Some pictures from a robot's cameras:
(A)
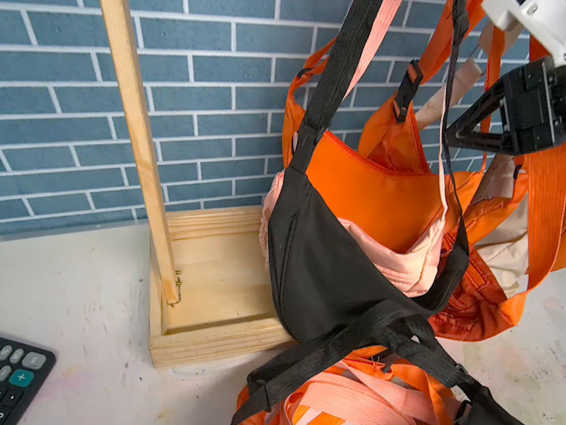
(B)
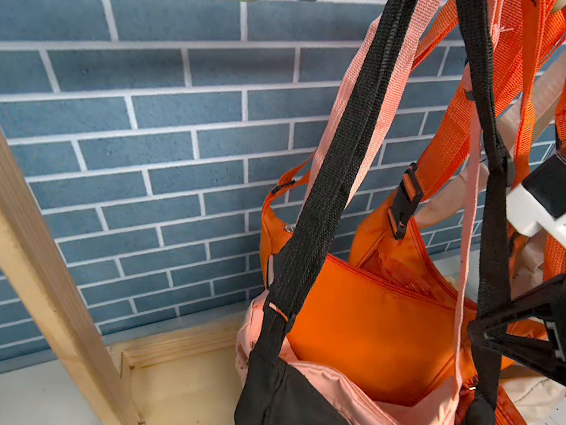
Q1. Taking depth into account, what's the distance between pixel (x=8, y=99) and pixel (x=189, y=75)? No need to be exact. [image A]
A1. 9 inches

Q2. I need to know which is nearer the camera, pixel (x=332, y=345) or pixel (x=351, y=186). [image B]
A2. pixel (x=351, y=186)

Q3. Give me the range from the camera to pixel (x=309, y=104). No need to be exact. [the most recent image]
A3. 18 inches

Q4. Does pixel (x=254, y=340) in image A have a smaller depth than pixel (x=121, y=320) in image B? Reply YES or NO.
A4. YES

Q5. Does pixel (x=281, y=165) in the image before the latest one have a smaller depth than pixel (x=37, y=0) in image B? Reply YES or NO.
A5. NO

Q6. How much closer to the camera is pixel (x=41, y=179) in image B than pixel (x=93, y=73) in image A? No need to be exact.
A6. 4 inches

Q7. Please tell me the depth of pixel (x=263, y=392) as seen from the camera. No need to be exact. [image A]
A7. 14 inches

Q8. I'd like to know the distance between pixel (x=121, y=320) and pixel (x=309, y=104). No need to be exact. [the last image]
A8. 17 inches

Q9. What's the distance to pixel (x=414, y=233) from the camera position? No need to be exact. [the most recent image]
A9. 16 inches

